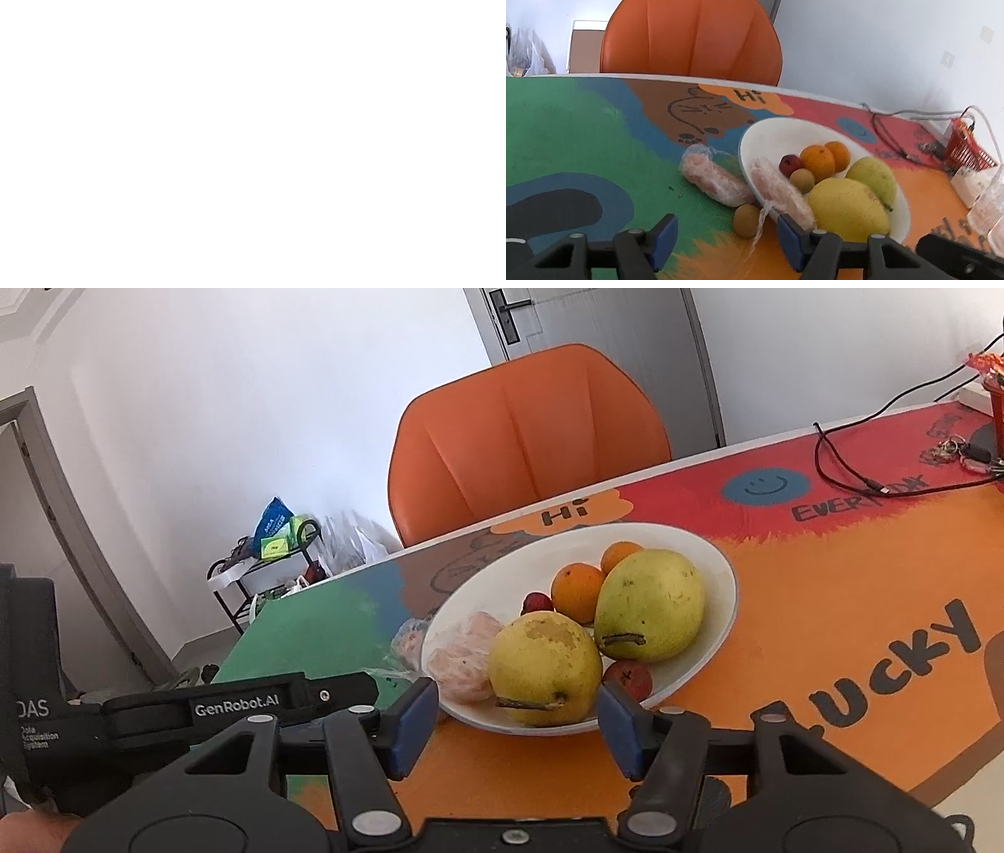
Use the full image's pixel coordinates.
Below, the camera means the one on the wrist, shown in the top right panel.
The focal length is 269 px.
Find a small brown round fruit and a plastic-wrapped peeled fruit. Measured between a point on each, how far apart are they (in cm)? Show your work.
Small brown round fruit: at (748, 220), depth ~ 20.8 cm
Plastic-wrapped peeled fruit: at (712, 176), depth ~ 23.7 cm
Offset in the image plane ~ 4.4 cm
Depth offset = 23.7 - 20.8 = 2.9 cm
Total distance = sqrt(offset in the image plane**2 + depth offset**2) = sqrt(4.4**2 + 2.9**2) = 5.3 cm
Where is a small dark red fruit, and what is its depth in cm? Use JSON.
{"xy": [790, 164], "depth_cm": 27.9}
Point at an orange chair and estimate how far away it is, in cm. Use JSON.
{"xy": [692, 34], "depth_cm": 66.0}
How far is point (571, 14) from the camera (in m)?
1.331
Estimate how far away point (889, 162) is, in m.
0.416
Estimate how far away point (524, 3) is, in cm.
113.6
